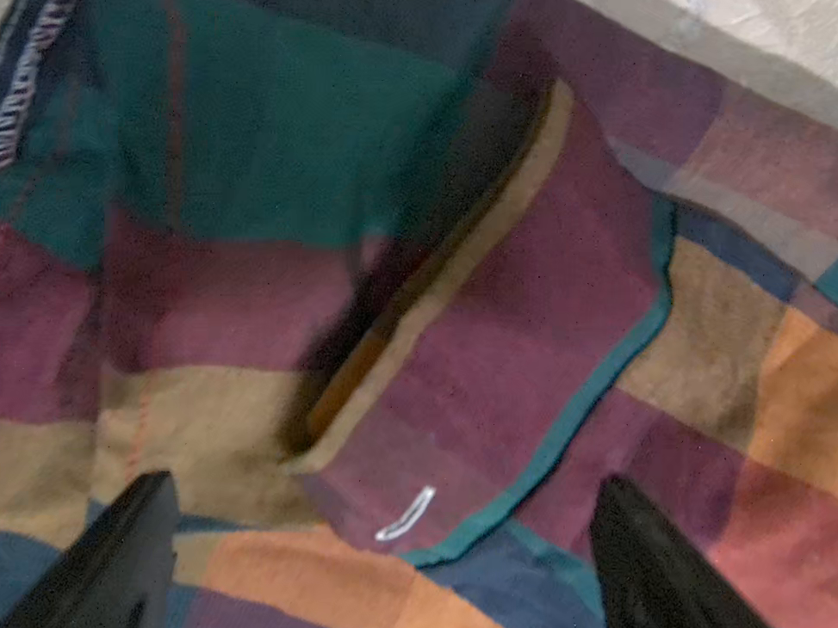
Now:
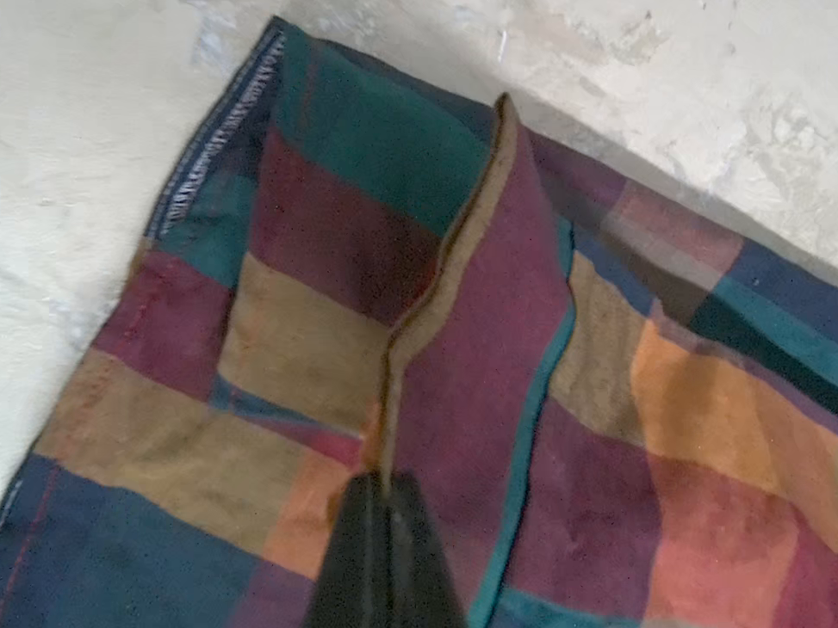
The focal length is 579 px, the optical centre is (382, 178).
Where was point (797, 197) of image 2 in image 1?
[810, 39]
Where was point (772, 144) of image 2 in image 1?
out of view
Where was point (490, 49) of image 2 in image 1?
out of view
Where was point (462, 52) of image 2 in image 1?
out of view
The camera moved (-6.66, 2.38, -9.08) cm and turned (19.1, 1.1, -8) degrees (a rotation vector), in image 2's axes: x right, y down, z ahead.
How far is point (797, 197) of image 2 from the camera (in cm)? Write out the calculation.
In image 1: (810, 39)
Lens distortion: small, but non-square pixels can throw off triangulation
Depth: about 23.5 cm
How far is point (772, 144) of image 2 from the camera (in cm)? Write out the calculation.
In image 1: out of view, so can't triangulate
Depth: about 23.7 cm
